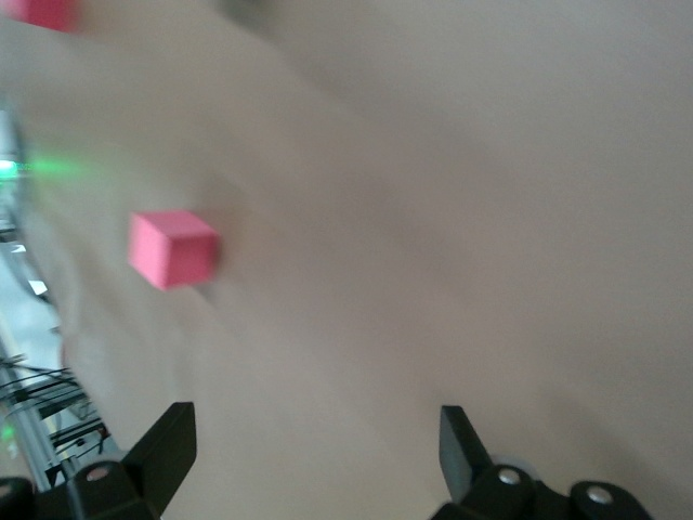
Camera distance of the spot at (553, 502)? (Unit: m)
0.101 m.
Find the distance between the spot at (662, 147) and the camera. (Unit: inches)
8.1 in.
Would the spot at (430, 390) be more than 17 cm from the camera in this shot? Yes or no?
Yes.
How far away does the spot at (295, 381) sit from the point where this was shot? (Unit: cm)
39.7 cm.
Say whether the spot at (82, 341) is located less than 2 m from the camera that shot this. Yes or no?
Yes.
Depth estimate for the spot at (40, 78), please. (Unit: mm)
625 mm.
